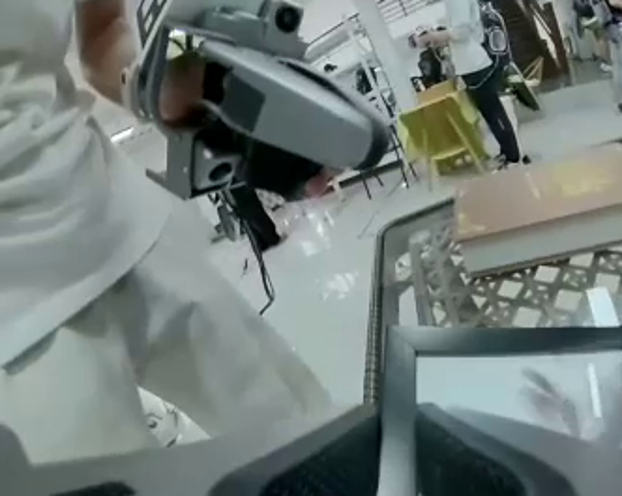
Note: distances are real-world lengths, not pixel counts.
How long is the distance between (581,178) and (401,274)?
0.763ft

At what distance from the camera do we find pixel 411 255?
0.356m

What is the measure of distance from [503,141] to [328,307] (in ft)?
5.877

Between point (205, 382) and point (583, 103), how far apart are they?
13.328ft

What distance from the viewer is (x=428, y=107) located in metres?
1.906

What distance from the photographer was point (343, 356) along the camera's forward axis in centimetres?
125.8

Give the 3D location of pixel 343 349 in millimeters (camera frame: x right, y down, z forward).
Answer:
(141, 479, 1294)

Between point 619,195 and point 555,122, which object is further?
point 555,122

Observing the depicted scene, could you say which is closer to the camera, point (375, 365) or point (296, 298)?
point (375, 365)

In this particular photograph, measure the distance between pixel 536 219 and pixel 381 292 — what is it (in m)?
0.186

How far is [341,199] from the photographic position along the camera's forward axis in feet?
11.674

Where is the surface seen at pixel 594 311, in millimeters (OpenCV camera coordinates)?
(212, 48, 142)

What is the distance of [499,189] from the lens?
0.859ft

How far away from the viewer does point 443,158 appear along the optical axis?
207.7 centimetres

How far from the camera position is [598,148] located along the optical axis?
8.41 inches

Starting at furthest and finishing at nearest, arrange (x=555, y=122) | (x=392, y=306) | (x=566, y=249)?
(x=555, y=122) > (x=392, y=306) > (x=566, y=249)

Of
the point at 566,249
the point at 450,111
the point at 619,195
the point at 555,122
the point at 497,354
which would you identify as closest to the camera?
the point at 497,354

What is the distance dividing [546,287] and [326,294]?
63.79 inches

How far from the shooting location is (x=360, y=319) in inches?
55.05

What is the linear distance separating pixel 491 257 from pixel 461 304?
54 mm

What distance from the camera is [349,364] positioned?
3.924ft

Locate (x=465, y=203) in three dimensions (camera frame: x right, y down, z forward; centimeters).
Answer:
(16.6, -5.2, 27.7)

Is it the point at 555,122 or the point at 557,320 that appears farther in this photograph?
the point at 555,122
